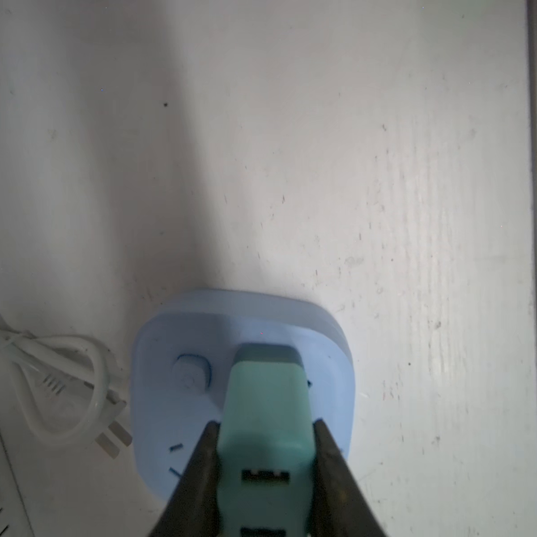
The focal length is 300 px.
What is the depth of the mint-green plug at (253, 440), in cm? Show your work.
Physical size ≈ 2.5 cm
Edges: (218, 440), (315, 441)
Apparent size = √((315 − 218)² + (441 − 440)²) = 97 px
Distance from the camera = focal length × physical size ÷ apparent size = 300 × 2.5 ÷ 97 = 7.7 cm
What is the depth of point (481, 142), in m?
0.12
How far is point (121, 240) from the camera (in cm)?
14.9
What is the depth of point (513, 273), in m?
0.13
